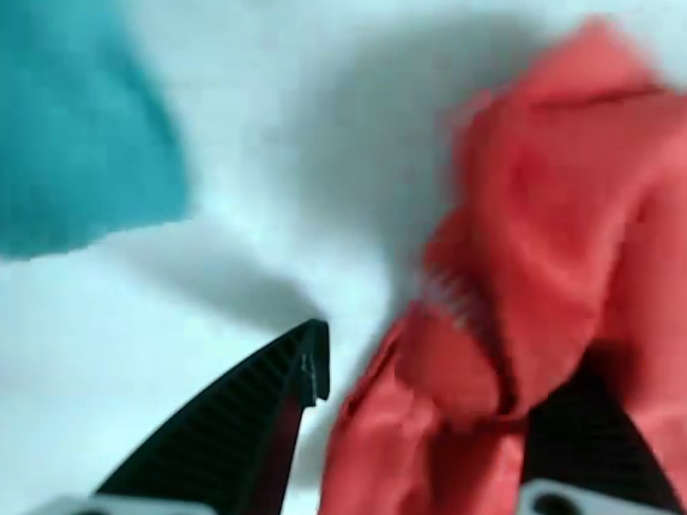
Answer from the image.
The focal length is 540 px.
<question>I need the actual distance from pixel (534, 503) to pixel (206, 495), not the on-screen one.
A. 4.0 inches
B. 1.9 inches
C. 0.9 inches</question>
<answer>B</answer>
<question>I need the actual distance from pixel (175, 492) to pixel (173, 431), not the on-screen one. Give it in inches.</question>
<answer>0.5 inches</answer>
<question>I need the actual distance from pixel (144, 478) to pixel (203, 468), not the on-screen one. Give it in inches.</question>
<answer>0.3 inches</answer>
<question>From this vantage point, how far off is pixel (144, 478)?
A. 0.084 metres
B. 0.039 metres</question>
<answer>A</answer>
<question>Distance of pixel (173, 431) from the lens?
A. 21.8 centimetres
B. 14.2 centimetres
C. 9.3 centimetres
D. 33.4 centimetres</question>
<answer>C</answer>
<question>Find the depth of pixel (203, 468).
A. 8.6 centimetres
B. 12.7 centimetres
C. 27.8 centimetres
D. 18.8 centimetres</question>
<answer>A</answer>
